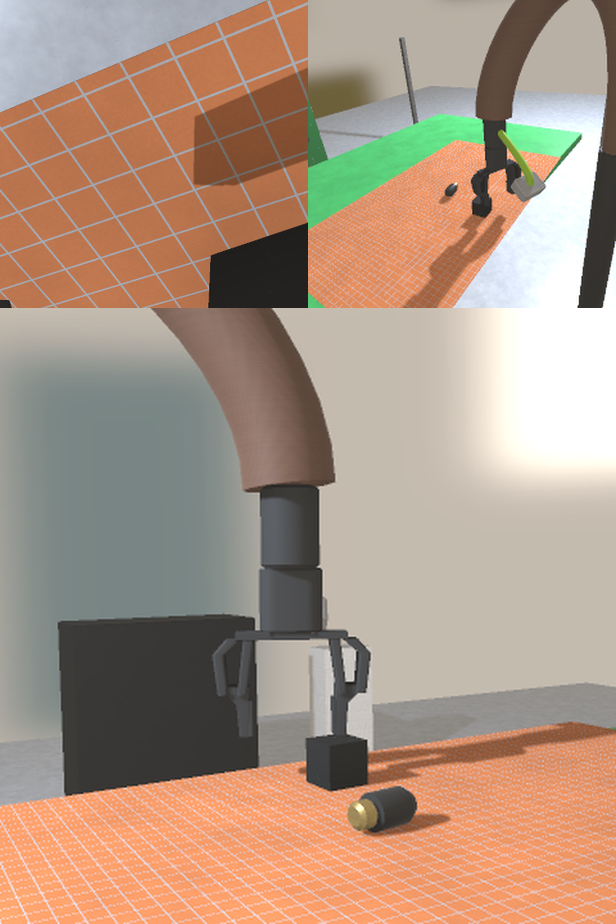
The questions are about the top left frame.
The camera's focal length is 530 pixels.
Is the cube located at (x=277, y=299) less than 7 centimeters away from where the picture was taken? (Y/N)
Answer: N
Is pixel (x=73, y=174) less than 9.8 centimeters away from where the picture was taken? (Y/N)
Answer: N
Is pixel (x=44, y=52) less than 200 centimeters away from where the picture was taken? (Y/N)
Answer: Y
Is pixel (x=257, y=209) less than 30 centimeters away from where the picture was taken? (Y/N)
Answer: Y
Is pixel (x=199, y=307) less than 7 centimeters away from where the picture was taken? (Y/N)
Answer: N
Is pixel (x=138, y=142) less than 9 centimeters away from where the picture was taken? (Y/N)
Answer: N
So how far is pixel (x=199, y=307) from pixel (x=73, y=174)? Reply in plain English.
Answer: The direct distance between pixel (x=199, y=307) and pixel (x=73, y=174) works out to 6.0 centimeters.
